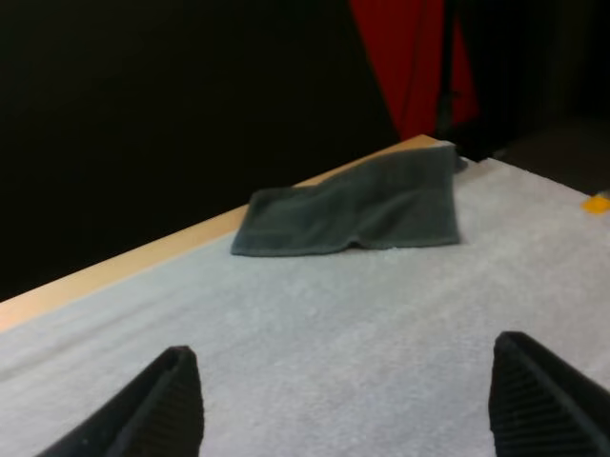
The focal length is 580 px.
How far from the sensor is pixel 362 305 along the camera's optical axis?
598 mm

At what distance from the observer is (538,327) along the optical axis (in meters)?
0.548

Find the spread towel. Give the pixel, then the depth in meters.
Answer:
[362,206], 0.759 meters

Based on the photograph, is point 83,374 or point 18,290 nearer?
point 83,374

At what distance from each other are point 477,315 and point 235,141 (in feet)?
2.210

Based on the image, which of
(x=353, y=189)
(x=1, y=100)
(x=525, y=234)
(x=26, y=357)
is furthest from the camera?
(x=1, y=100)

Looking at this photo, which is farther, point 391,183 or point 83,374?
point 391,183

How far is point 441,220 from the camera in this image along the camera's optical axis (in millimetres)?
719

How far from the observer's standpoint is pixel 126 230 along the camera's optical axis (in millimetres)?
1083

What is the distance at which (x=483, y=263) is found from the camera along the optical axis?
2.099 feet

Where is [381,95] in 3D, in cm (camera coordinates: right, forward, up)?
(13.6, 122.7, 30.3)

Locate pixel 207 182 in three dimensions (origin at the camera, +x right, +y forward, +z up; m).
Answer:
(-0.211, 1.116, 0.109)

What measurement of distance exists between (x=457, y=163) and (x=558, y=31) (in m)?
0.440

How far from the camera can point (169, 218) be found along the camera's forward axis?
1114mm

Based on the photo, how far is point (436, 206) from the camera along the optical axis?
0.749m

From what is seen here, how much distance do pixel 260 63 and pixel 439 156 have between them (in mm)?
408

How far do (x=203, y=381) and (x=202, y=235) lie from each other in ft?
0.829

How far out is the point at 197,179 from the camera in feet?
3.619
